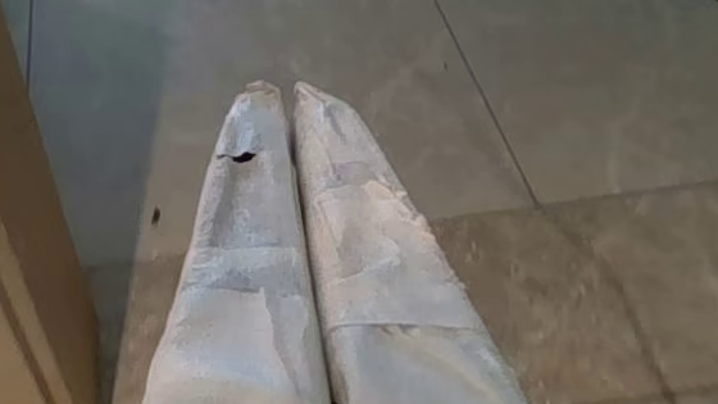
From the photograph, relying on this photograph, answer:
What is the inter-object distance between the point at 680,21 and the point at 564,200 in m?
0.414

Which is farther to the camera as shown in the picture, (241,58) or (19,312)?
(241,58)

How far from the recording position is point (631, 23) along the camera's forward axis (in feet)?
4.138

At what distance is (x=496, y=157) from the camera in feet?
3.501

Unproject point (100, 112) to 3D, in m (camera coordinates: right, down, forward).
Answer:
(-0.342, -0.118, 1.062)

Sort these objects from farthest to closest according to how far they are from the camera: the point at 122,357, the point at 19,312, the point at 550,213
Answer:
the point at 550,213 > the point at 122,357 > the point at 19,312

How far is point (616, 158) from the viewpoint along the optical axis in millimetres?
1083

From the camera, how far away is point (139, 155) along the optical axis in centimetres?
102.1

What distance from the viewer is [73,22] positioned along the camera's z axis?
1.179m

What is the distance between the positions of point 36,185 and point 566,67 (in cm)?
79.5

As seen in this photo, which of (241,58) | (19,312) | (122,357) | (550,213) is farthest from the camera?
(241,58)

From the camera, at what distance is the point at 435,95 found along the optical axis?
113.2cm

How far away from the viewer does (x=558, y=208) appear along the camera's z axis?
1023mm

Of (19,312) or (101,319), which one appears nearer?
(19,312)

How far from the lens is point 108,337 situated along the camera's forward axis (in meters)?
0.853

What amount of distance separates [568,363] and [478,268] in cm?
13.6

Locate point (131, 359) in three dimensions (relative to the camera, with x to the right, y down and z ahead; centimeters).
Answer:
(-23.5, 16.3, 84.2)

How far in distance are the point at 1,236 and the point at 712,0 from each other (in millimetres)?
1147

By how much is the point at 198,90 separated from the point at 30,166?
532mm

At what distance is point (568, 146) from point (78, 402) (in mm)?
682

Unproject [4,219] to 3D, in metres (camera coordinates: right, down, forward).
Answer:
(-0.215, 0.012, 0.480)

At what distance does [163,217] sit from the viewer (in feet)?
3.153
